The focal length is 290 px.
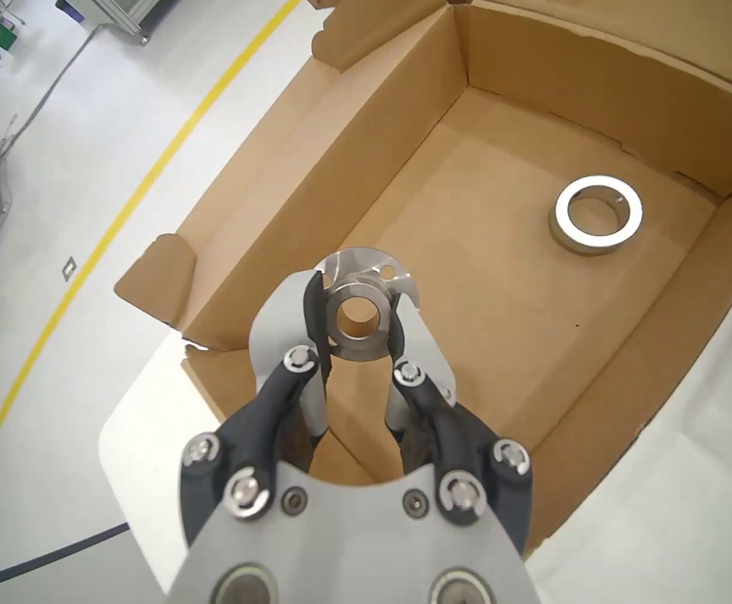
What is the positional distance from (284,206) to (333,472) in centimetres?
18.1

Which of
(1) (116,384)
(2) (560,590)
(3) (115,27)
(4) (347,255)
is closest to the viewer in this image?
(4) (347,255)

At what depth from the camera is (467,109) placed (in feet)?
0.782

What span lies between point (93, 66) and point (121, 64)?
448 mm

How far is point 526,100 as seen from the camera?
0.719ft

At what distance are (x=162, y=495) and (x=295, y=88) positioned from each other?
49.3cm

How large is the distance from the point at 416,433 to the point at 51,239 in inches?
101.15

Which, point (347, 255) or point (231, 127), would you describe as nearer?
point (347, 255)

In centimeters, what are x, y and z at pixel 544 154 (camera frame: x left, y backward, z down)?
(-13.3, -21.1, -10.9)

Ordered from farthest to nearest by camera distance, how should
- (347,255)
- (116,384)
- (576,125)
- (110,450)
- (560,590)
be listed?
(116,384) → (110,450) → (576,125) → (560,590) → (347,255)

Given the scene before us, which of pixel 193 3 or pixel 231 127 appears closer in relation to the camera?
pixel 231 127

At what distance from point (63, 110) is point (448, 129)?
3274mm

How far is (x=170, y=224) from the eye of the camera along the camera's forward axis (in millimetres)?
1317

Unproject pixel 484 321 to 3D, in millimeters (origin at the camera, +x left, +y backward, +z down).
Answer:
(-82, -201, 13)

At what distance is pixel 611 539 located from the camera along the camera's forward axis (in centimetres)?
15.7

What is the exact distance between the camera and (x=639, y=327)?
169 mm

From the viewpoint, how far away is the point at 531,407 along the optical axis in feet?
0.596

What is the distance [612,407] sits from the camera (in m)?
0.140

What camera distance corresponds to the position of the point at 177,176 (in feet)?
4.481

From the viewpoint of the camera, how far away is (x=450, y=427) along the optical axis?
0.076 meters

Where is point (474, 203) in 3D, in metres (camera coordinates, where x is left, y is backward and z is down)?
(-0.083, -0.221, -0.075)

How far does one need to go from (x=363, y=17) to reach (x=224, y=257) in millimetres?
259

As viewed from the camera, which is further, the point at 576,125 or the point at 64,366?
the point at 64,366
